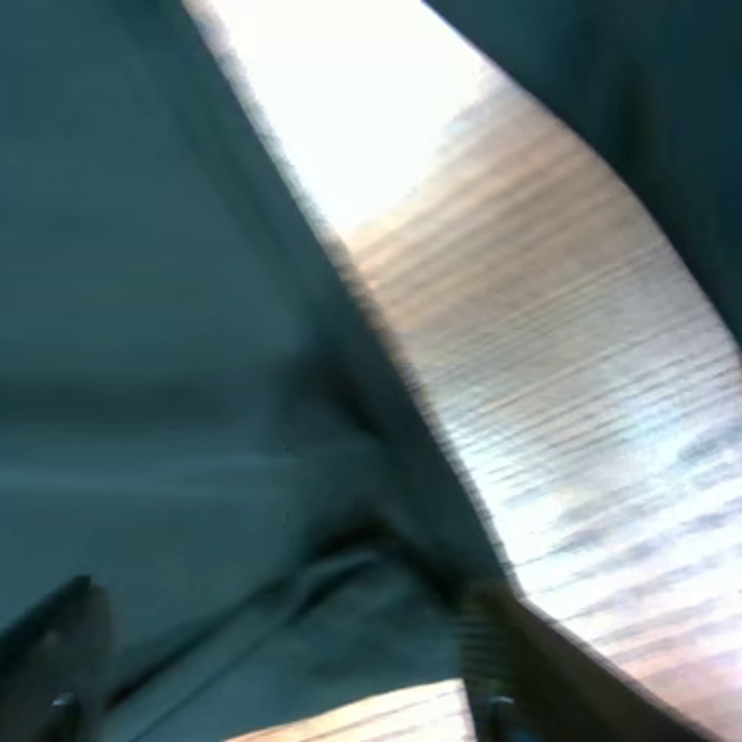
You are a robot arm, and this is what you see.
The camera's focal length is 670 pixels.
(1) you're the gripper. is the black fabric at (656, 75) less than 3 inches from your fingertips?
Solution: Nope.
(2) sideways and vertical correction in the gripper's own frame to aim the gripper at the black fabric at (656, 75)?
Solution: Right 2.8 inches; up 2.7 inches.
